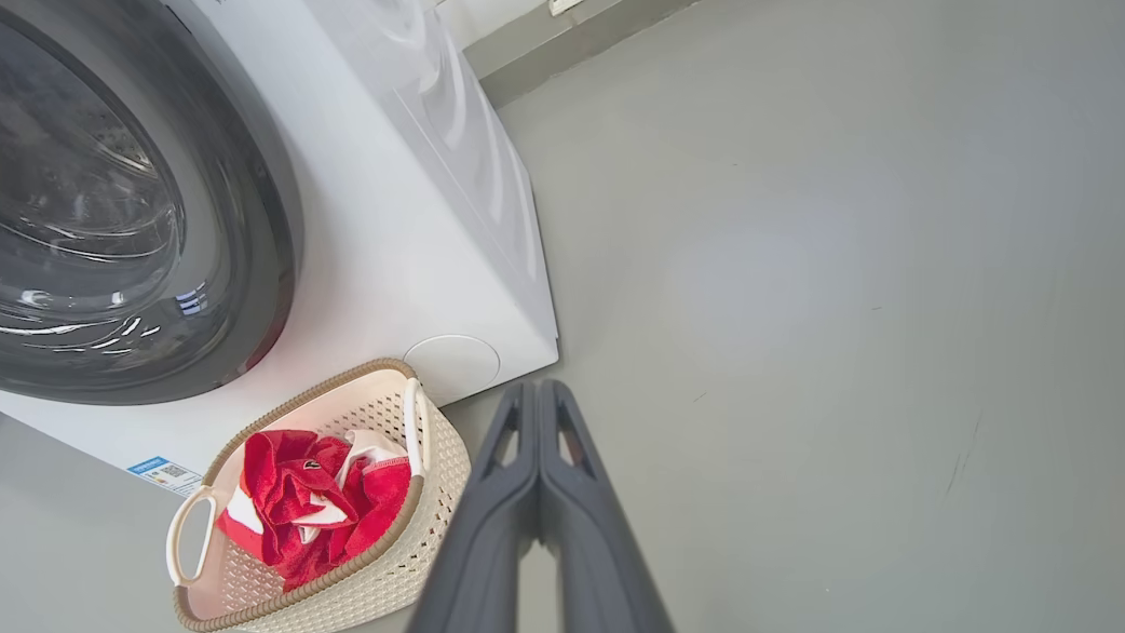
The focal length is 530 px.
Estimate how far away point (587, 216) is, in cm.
73.2
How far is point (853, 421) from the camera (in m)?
0.41
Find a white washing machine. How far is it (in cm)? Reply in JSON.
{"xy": [181, 204], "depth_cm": 38.5}
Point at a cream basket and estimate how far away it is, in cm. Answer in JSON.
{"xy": [374, 399], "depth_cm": 56.0}
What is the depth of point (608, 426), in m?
0.51
